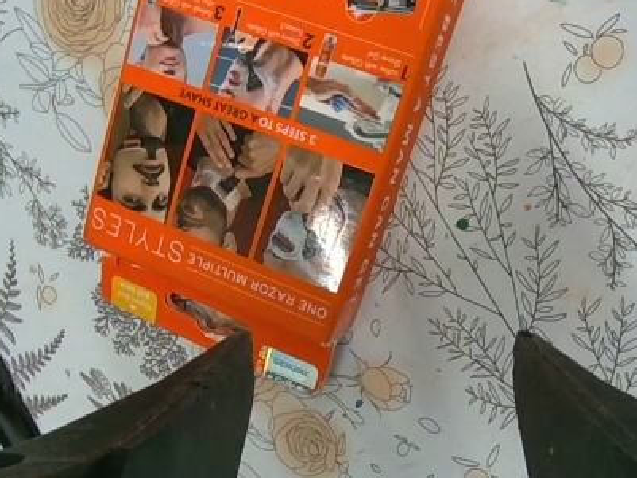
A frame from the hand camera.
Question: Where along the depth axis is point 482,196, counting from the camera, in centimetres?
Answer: 20 cm

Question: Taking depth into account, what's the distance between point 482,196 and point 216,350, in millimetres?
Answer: 110 mm

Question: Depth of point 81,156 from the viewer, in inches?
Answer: 10 in

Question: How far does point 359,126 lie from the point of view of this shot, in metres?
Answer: 0.19 m

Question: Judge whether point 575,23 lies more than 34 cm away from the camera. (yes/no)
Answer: no

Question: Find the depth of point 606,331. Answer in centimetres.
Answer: 19 cm

